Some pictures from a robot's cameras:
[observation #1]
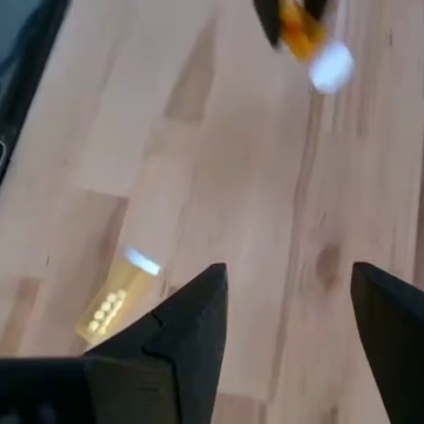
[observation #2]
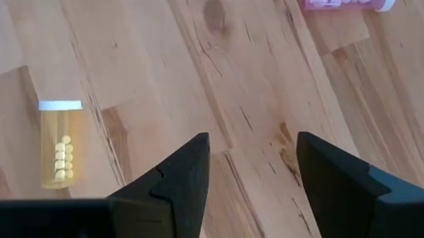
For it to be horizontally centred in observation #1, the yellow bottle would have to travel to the right.
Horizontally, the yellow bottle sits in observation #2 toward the left.
